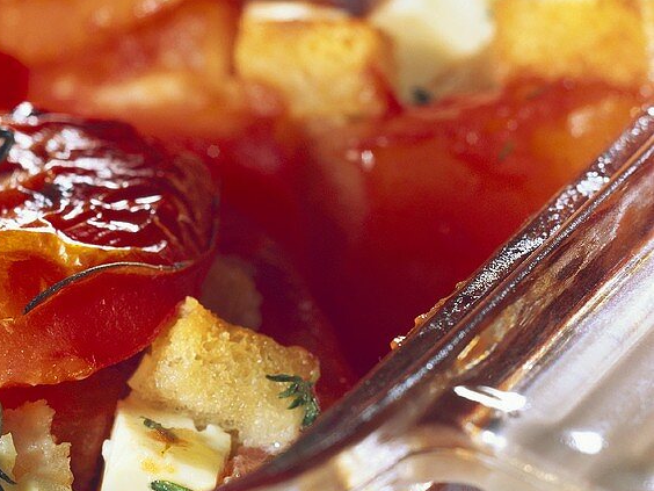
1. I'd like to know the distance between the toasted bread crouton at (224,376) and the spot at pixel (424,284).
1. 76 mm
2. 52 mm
2
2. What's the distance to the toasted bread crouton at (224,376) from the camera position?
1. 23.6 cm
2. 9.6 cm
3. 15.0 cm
1
